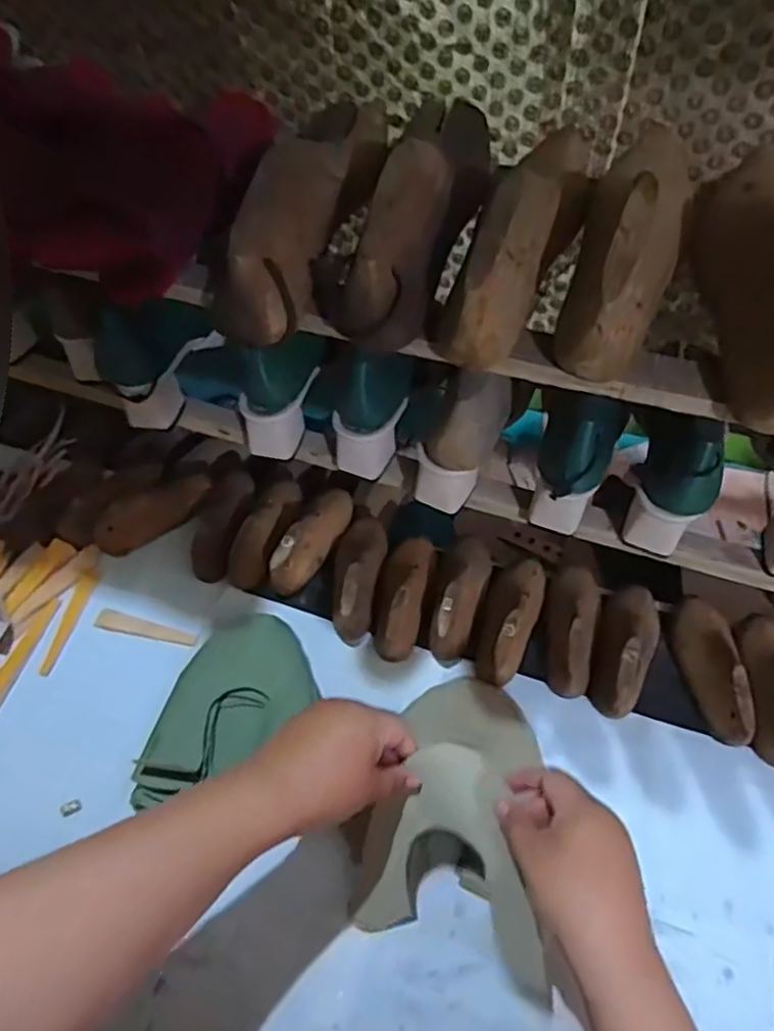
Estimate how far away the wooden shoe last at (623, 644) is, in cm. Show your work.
Endpoints: (640, 586), (608, 718)
Actual size ≈ 12.7 cm
Apparent size = √((640 - 608)² + (718 - 586)²) = 136 px
Focal length ≈ 660 px
Distance from the camera = focal length · actual size / apparent size = 660 · 12.7 / 136 = 61.6 cm
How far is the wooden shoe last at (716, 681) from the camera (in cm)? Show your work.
Endpoints: (684, 597), (739, 746)
Actual size ≈ 14.6 cm
Apparent size = √((739 - 684)² + (746 - 597)²) = 159 px
Distance from the camera = focal length · actual size / apparent size = 660 · 14.6 / 159 = 60.6 cm
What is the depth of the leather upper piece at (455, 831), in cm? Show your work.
Endpoints: (505, 691), (518, 988)
Actual size ≈ 24.2 cm
Apparent size = √((518 - 505)² + (988 - 691)²) = 297 px
Distance from the camera = focal length · actual size / apparent size = 660 · 24.2 / 297 = 53.8 cm
